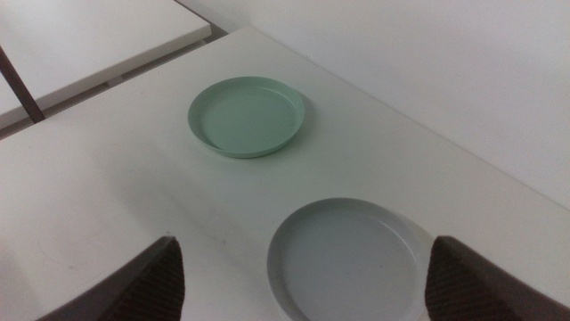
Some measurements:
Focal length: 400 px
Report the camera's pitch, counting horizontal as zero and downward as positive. roughly 47°
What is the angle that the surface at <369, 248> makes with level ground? roughly 3°
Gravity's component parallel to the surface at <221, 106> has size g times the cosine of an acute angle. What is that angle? roughly 90°
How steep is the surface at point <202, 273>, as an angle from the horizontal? roughly 0°
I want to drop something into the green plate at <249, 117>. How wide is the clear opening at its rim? roughly 7.1 inches
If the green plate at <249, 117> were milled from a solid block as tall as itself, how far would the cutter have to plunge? roughly 0.6 inches
